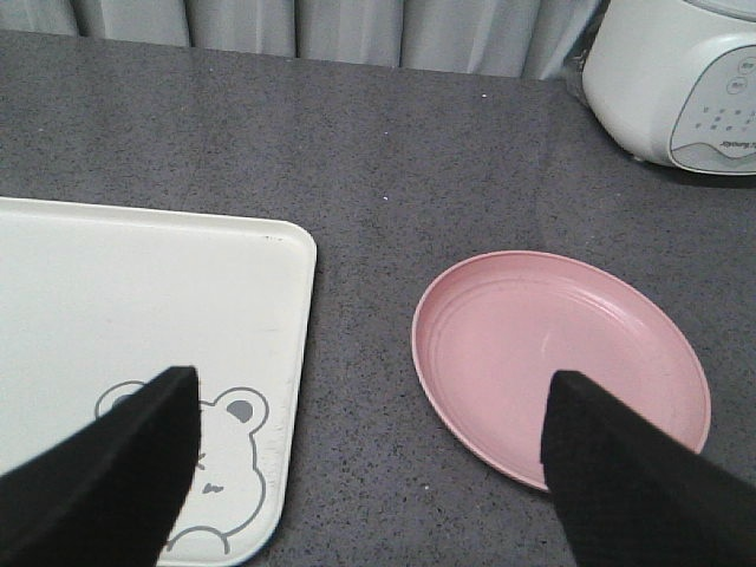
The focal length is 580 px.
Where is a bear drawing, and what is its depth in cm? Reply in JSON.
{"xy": [227, 493], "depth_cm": 33.2}
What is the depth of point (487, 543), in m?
0.329
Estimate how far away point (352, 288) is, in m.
0.456
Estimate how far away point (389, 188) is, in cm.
55.3
